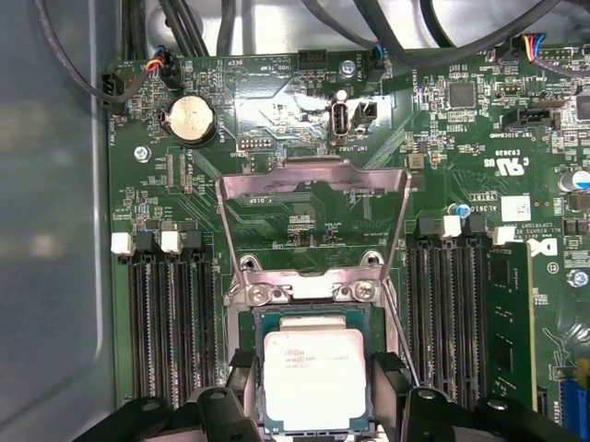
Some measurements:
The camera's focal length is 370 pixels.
**Say whether point (x=321, y=349) sits closer to the lens than point (x=29, y=73) does. Return a boolean.**
False

**Next: point (x=95, y=107) or point (x=26, y=105), which is closer to the camera?**
point (x=26, y=105)

**Check if point (x=431, y=168) is closer to camera than point (x=389, y=379). Return a boolean.**
False

**How far is point (x=534, y=418) from point (x=29, y=73) in centimetres? Roughly is fine. Just the number.**
19

